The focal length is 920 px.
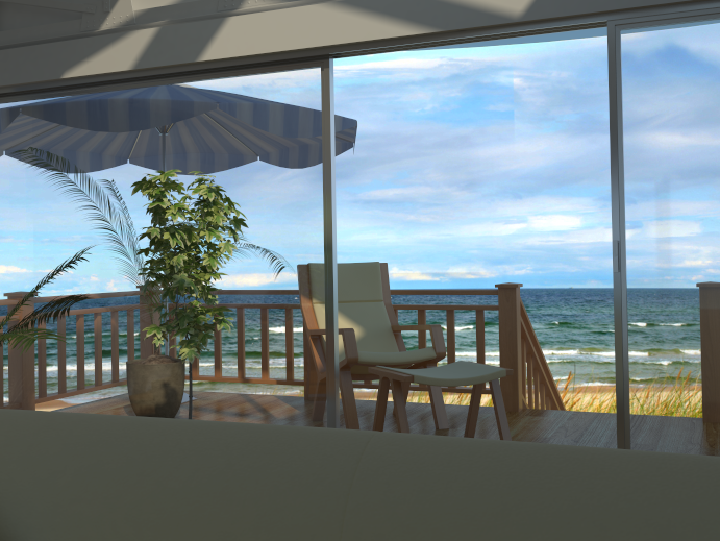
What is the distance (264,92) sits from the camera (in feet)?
14.9

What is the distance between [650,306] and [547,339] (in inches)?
266

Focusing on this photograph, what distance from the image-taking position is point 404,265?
423 inches

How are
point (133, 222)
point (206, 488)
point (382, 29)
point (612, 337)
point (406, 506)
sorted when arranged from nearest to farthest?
1. point (406, 506)
2. point (206, 488)
3. point (382, 29)
4. point (133, 222)
5. point (612, 337)

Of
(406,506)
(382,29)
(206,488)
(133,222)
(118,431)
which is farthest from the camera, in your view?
(133,222)

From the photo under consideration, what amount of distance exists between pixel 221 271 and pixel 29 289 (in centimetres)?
124

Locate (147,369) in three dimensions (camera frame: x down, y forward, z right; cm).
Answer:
(52, 482, -112)

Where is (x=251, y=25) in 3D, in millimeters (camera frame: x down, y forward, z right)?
(-1188, 4422, -525)

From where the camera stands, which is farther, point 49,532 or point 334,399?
point 334,399

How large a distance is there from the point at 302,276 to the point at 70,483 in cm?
261

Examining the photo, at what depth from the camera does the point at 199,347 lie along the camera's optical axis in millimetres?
3927

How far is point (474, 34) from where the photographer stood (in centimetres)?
407

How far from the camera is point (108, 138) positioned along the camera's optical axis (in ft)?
16.0

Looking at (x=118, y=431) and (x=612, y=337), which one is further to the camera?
(x=612, y=337)

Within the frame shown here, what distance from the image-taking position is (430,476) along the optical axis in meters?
1.71

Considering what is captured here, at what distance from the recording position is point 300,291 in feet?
14.7

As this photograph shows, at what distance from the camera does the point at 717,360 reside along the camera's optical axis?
379 cm

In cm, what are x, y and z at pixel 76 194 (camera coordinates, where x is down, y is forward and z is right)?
(-42, 496, -155)

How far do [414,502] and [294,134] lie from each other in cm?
304

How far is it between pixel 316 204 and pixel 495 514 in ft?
9.71

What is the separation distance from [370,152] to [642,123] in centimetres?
700

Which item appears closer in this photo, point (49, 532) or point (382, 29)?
point (49, 532)

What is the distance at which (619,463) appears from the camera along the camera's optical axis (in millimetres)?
1649
